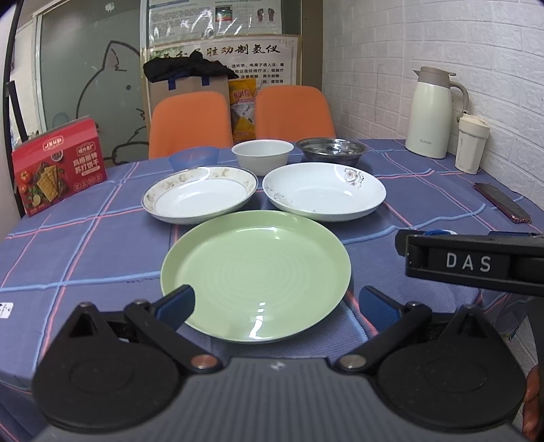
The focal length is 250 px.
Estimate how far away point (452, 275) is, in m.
0.086
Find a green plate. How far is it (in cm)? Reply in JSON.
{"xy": [256, 272], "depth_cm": 24.6}
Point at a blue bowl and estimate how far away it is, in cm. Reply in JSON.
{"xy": [194, 157], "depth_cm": 46.0}
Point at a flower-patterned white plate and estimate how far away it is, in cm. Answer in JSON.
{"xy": [323, 189], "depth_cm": 40.1}
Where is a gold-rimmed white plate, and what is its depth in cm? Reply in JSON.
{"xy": [200, 193], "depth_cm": 39.5}
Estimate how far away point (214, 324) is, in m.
0.192
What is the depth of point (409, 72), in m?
0.697
